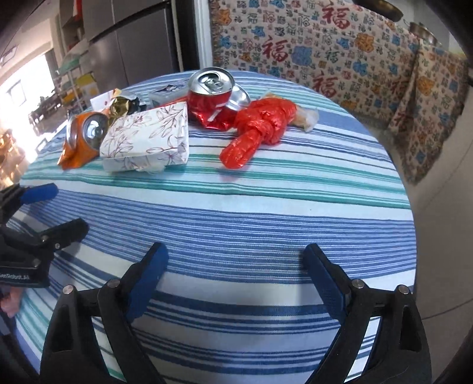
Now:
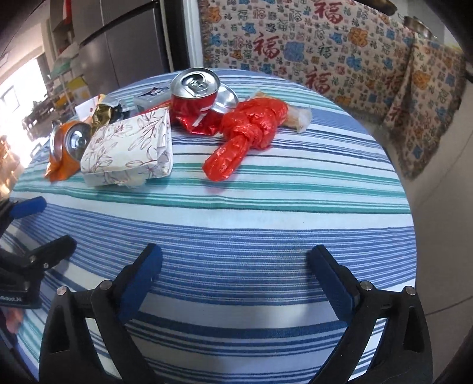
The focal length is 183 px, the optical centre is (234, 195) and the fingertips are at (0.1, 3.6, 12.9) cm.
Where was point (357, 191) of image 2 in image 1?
[360, 186]
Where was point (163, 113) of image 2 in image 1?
[182, 107]
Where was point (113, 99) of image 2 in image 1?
[131, 93]
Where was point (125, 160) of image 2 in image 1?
[146, 147]
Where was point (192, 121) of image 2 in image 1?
[208, 117]
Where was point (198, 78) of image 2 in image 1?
[214, 77]
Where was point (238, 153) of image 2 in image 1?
[251, 145]
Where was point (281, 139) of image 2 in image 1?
[290, 137]
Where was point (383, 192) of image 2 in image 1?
[384, 188]
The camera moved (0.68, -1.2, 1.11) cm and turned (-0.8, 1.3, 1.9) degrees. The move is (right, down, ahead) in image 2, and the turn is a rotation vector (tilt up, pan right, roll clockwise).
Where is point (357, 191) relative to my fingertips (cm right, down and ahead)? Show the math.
Same point in image 1: (360, 186)
Lens distortion: too large to triangulate
Estimated depth ~ 14.0 cm
Right of the camera ~ 11.3 cm
Down from the camera ~ -0.4 cm
From the fingertips = (right, down, depth) - fingertips = (11.3, -0.4, 14.0) - (0.1, 3.6, 12.9) = (11.2, -4.0, 1.1) cm
Between the fingers? no
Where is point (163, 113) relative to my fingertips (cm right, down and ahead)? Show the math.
Same point in image 1: (182, 107)
Lens distortion: too large to triangulate
Estimated depth ~ 13.9 cm
Right of the camera ~ -6.2 cm
Down from the camera ~ -7.1 cm
From the fingertips = (right, down, depth) - fingertips = (-6.2, -7.1, 13.9) - (0.1, 3.6, 12.9) = (-6.3, -10.7, 1.0) cm
Between the fingers? no
